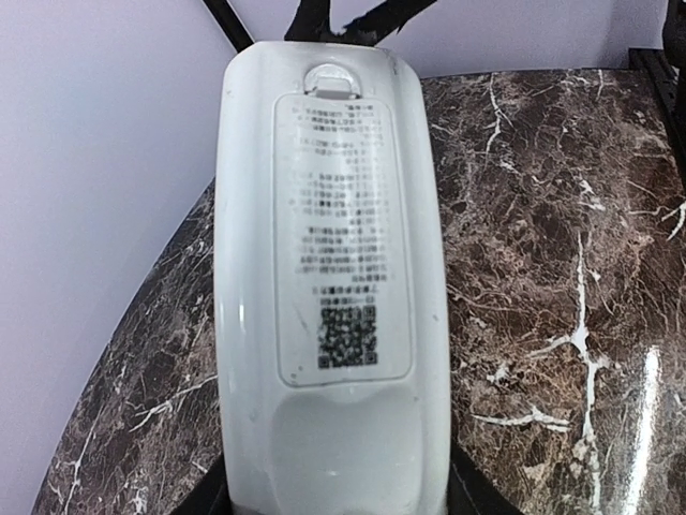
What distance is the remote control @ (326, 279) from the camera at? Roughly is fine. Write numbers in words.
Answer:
Seven centimetres
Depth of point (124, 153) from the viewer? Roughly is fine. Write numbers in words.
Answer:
Fifty-three centimetres
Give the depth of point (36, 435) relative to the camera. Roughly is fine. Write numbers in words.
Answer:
Forty-one centimetres
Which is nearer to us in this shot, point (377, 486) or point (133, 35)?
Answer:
Point (377, 486)
